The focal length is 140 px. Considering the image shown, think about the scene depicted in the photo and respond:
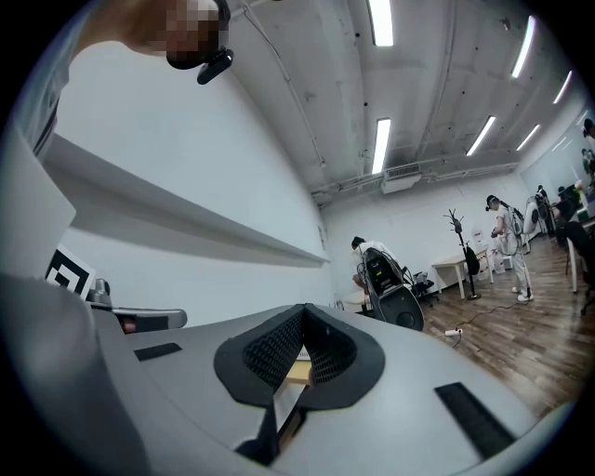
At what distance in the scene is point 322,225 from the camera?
3493mm

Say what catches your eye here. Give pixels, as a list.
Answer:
- table (299,373)

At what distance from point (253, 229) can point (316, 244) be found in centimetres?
159.4

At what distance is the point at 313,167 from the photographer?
2.481 m

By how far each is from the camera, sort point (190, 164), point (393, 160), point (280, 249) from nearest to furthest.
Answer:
point (190, 164) < point (280, 249) < point (393, 160)

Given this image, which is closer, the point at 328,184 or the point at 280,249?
the point at 280,249

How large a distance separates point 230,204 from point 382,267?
1293 millimetres

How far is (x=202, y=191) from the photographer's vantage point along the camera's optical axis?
0.471m

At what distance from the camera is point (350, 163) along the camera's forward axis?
8.513 feet

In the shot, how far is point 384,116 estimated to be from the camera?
1704 mm

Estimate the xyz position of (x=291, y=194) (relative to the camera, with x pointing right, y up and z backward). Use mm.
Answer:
(-112, 509, -1672)

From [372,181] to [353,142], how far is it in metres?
1.249

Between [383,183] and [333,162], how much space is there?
4.740 ft

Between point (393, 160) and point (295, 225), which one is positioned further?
point (393, 160)

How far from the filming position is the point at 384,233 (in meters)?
3.165

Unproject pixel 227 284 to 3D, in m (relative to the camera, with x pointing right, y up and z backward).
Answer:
(-0.381, -0.253, -0.661)

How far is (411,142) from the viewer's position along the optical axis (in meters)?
2.261

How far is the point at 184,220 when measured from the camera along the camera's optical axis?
1.683 feet
